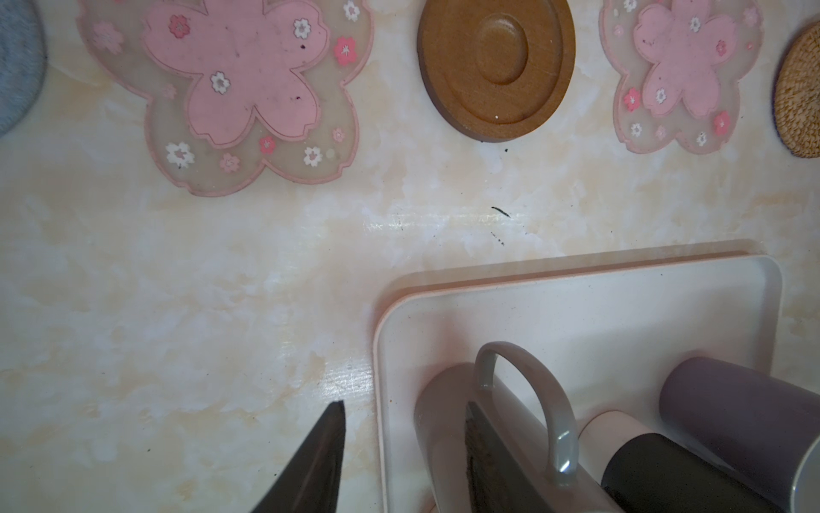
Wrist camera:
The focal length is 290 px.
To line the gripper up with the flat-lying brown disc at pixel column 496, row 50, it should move 6.2 centimetres to the right and 11.4 centimetres up.
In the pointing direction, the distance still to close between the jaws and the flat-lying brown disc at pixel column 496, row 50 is 16.8 centimetres.
